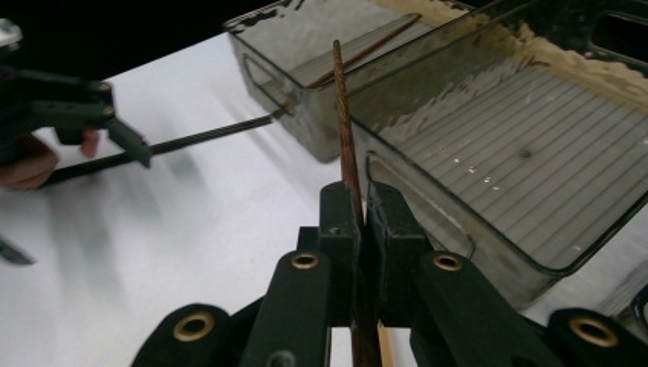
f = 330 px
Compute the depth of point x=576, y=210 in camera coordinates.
approximately 228 mm
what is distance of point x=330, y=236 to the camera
approximately 73 mm
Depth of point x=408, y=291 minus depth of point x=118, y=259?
approximately -178 mm
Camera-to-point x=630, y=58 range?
approximately 281 mm
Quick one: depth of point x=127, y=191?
approximately 297 mm
